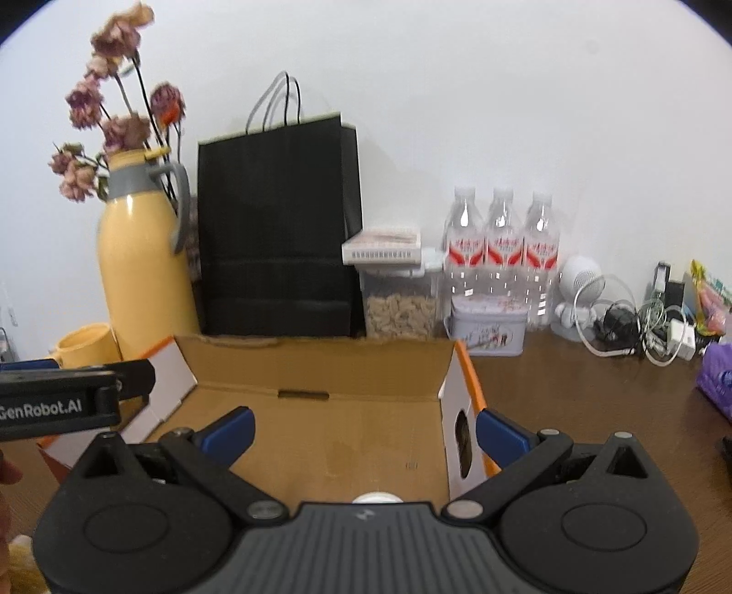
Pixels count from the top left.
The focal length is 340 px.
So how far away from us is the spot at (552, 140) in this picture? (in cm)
43.2 centimeters
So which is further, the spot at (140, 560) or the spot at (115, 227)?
the spot at (115, 227)
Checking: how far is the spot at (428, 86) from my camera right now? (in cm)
43.8 centimeters
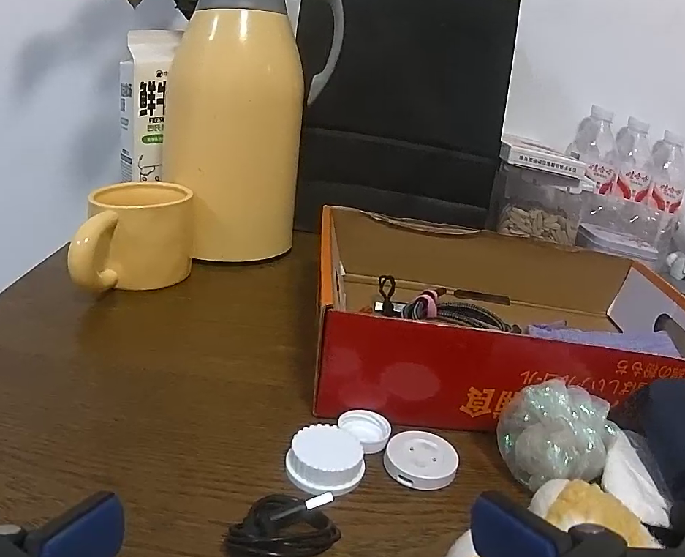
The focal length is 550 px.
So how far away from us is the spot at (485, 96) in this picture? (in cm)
59.9 centimeters
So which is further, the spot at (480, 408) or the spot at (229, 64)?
the spot at (229, 64)
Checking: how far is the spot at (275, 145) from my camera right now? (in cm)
51.1 centimeters
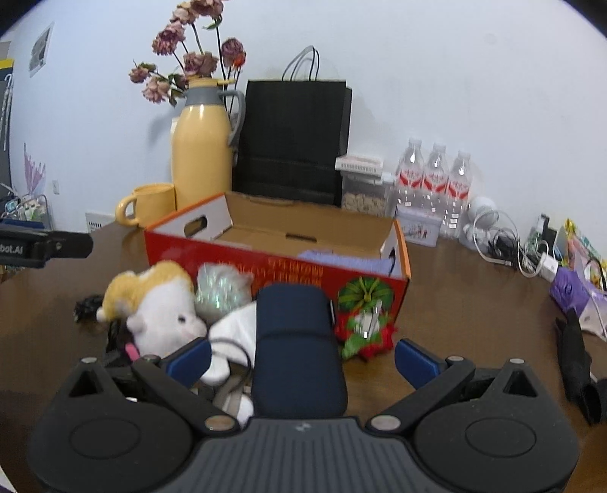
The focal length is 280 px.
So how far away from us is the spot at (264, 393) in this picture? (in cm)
19.2 centimeters
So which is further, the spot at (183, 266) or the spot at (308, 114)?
the spot at (308, 114)
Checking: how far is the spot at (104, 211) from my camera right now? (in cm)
103.4 centimeters
